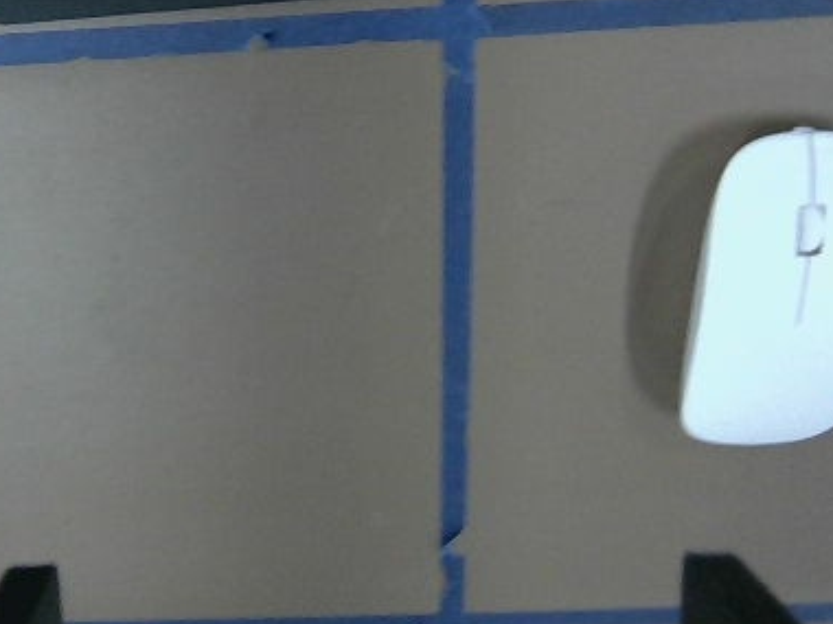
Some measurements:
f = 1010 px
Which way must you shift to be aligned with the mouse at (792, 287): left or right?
Right
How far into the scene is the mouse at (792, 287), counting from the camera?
31.4 centimetres
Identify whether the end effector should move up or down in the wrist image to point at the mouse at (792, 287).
Up
